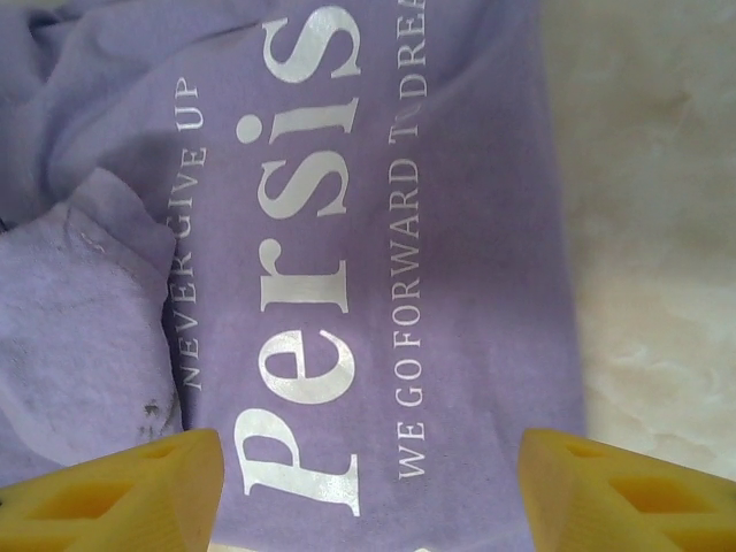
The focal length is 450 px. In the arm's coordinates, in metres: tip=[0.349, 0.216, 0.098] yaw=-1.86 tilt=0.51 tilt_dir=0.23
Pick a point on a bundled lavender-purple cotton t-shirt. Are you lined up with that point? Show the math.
Bundled lavender-purple cotton t-shirt: at (343, 158)
Going straight down, the gripper lands at: (416, 386)
Gap right in the picture ~ -0.023 m
Gap up in the picture ~ 0.075 m
Picture right, in the arm's axes = (cos(yaw), sin(yaw)) = (cos(-1.86), sin(-1.86)) = (-0.285, -0.958)
Picture up, in the arm's axes = (-sin(yaw), cos(yaw)) = (0.958, -0.285)
Move = gap right * picture right + gap up * picture up = -0.023 * (-0.285, -0.958) + 0.075 * (0.958, -0.285) = (0.078, 0.001) m
New position = tip + move = (0.349, 0.216) + (0.078, 0.001) = (0.427, 0.217) m
Distance to move = sqrt(0.078**2 + 0.001**2) = 0.078 m
Lined up (within 0.02 m)? 0.078 >= 0.02, so no
